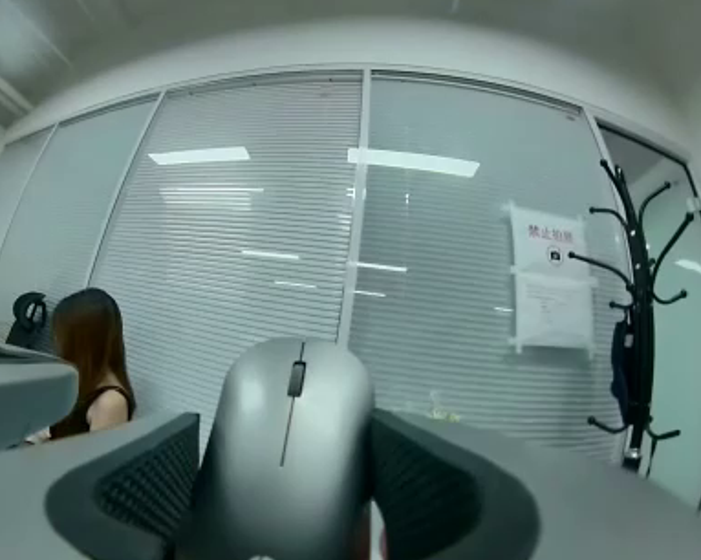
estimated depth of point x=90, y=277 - 0.806 m
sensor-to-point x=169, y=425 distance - 0.067 m
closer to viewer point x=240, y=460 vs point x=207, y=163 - point x=240, y=460
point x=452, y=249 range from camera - 0.859 m
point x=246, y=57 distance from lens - 1.076 m
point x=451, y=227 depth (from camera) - 0.876 m
